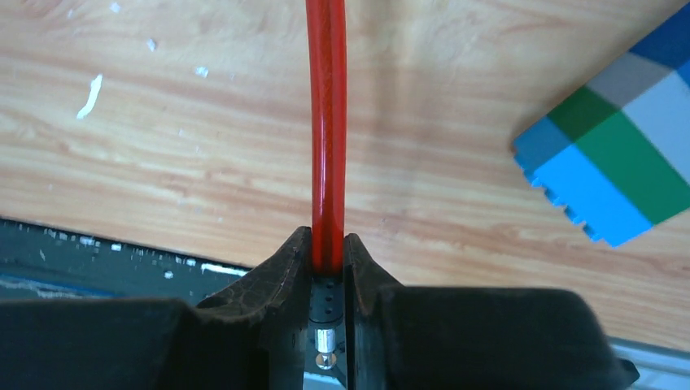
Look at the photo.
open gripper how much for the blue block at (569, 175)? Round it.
Approximately 2 cm
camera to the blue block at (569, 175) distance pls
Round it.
Approximately 15 cm
